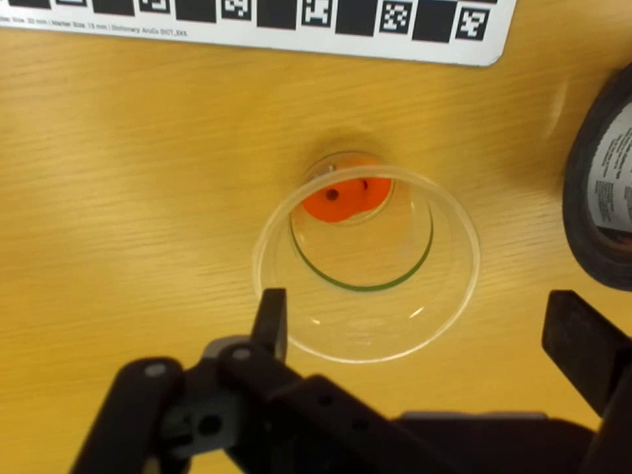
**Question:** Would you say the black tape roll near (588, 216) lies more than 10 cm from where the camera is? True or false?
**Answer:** true

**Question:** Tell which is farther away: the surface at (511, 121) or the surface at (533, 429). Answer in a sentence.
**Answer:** Comparing the surface at (533, 429) and the surface at (511, 121), the more distant object is the surface at (511, 121).

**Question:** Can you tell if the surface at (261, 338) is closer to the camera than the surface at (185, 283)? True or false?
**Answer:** true

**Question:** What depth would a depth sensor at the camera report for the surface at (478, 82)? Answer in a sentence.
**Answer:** From where the picture was taken, the surface at (478, 82) is about 26.9 cm away.

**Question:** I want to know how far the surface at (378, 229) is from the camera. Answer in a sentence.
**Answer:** The camera depth at the surface at (378, 229) is 31.3 cm.

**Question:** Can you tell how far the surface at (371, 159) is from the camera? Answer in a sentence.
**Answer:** Looking through the camera, the surface at (371, 159) is about 28.8 cm away.

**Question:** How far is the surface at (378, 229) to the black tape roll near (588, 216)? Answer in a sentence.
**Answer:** Taking depth into account, the surface at (378, 229) and the black tape roll near (588, 216) are 12.1 cm apart.

